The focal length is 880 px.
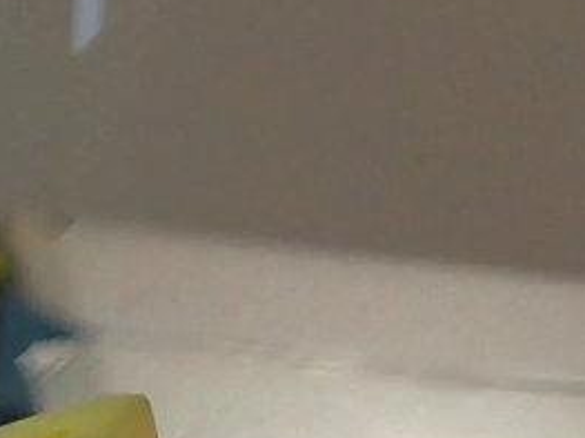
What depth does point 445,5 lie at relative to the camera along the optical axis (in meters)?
0.217

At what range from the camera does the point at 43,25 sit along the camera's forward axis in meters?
0.244

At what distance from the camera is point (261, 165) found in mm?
234

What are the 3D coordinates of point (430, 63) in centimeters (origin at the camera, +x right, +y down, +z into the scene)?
(3.5, -4.0, 22.0)

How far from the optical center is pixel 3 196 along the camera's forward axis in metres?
0.253

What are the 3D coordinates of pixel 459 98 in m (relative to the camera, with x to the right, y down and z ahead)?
(0.043, -0.031, 0.220)

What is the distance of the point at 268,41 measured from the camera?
8.99 inches

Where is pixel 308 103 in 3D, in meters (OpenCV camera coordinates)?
(0.004, -0.030, 0.228)

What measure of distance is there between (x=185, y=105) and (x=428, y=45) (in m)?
0.066

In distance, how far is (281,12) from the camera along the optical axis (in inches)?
8.91

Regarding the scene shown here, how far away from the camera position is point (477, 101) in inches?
8.64

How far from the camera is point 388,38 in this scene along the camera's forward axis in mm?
221

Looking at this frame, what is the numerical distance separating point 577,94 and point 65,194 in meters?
0.140

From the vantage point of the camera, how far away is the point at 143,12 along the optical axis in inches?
9.27
